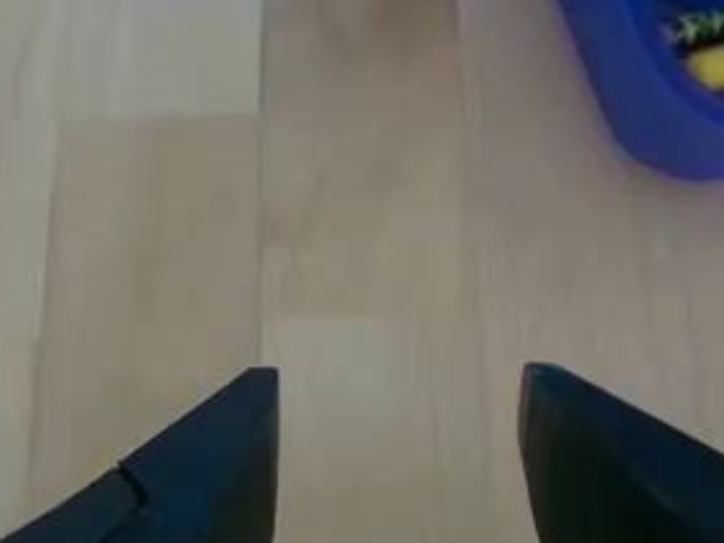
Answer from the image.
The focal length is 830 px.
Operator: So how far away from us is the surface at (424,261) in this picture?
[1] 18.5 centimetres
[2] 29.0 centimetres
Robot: 1
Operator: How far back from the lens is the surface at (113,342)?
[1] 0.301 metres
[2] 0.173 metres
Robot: 2
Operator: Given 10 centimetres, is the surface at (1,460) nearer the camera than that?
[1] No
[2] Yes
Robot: 1
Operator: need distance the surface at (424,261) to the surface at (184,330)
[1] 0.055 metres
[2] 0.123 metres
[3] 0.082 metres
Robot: 1
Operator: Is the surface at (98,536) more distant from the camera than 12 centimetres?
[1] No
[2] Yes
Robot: 1
